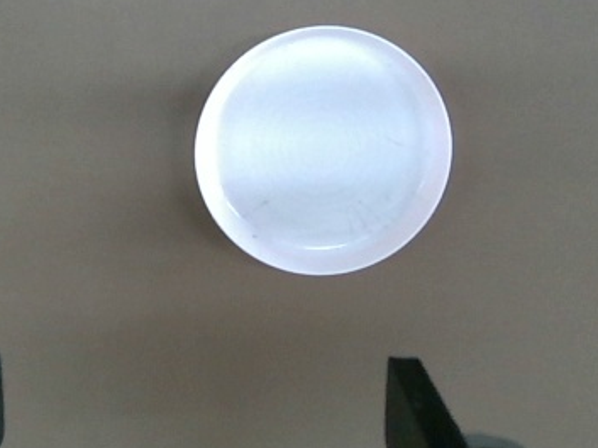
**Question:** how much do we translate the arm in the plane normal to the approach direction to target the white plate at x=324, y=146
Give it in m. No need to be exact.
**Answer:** 0.07 meters right / 0.01 meters up.

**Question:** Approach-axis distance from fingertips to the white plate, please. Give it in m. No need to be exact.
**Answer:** Roughly 0.32 meters.

